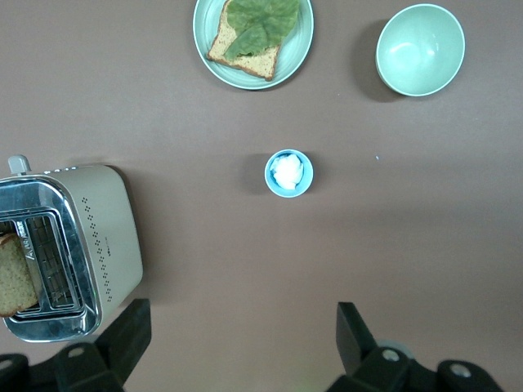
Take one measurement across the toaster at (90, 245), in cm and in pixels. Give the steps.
Real size ≈ 18.0 cm
Edge pixels: (24, 249), (138, 243)
Apparent size = sqrt((138 - 24)^2 + (249 - 243)^2) = 114 px
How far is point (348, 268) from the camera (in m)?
0.620
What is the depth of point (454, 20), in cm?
48.0
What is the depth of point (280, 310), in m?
0.643
